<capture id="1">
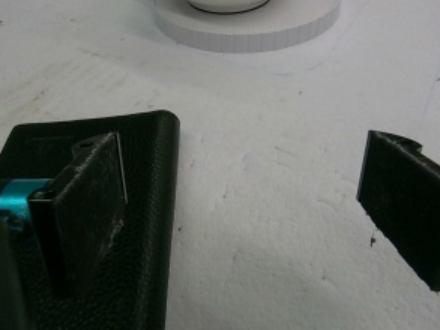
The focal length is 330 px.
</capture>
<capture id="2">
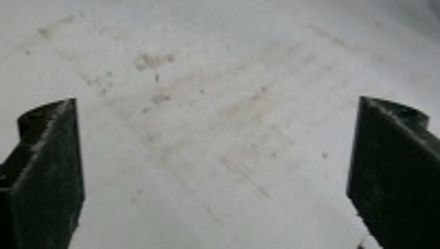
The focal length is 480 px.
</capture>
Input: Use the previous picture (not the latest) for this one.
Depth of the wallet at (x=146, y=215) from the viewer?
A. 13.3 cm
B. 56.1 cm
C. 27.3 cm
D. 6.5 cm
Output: A
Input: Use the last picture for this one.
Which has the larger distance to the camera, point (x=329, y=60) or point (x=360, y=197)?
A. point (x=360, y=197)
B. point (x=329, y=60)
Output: B
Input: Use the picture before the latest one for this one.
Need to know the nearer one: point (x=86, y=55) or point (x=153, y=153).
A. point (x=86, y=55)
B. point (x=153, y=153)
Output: B
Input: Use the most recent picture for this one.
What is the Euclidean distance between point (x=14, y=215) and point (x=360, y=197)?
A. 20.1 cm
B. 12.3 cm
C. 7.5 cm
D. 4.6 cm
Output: C
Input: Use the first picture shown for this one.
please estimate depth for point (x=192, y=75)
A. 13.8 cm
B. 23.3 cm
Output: B
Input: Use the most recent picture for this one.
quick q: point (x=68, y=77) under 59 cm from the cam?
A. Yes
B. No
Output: A
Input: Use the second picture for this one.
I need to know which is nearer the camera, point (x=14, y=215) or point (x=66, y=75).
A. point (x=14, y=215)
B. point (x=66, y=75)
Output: A
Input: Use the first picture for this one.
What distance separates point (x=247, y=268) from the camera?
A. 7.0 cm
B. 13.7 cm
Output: B
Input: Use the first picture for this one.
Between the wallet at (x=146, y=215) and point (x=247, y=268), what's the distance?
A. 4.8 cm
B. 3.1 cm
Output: A
